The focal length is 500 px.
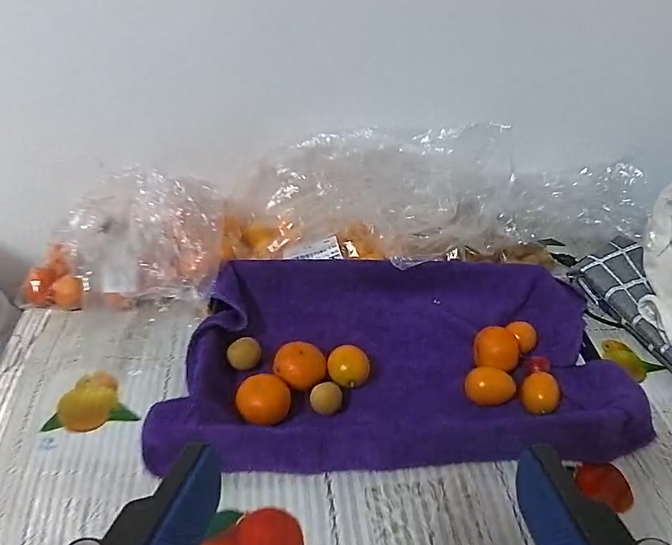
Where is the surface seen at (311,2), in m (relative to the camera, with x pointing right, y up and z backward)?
(-0.028, 0.271, -0.447)

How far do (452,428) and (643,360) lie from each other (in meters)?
0.257

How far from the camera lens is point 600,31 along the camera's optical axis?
18.63 inches

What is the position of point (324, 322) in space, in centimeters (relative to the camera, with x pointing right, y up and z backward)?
(-1.1, -4.6, -45.6)

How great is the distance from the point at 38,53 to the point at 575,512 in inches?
23.08

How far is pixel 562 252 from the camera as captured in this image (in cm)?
57.1

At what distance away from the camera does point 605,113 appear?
1.756 ft

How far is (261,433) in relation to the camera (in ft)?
1.029

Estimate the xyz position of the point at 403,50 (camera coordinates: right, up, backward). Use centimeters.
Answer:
(6.7, 23.4, -48.4)

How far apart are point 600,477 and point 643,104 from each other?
18.67 inches

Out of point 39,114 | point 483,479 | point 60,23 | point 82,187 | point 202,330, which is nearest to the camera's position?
point 483,479

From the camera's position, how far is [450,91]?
51.2cm

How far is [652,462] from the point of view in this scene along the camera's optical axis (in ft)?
1.060

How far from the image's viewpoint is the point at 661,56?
0.491 meters

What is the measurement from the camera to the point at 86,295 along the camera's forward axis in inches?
17.82

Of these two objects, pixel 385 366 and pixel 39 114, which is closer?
pixel 385 366

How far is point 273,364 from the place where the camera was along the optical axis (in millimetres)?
382

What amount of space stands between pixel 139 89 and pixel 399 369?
0.388 m

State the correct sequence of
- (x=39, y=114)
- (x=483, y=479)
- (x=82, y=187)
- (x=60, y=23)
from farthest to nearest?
(x=82, y=187), (x=39, y=114), (x=60, y=23), (x=483, y=479)

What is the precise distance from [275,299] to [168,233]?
0.123 m

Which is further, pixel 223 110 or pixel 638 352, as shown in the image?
pixel 223 110

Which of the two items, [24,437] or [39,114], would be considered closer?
[24,437]

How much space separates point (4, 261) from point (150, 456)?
435 mm
